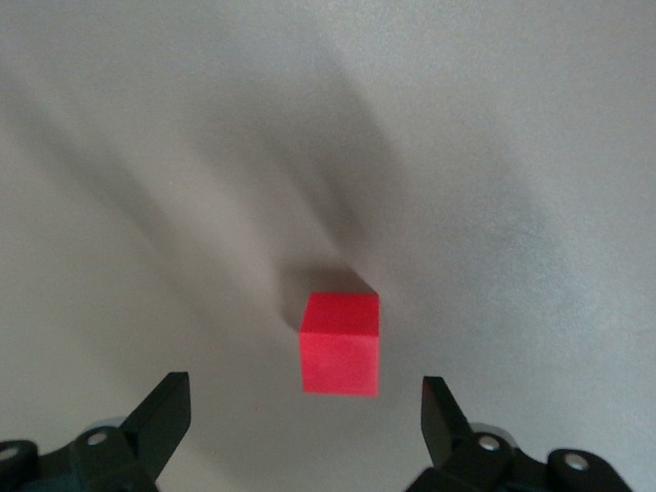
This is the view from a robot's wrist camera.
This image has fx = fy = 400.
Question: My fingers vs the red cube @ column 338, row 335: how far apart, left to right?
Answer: 13 mm to the right.

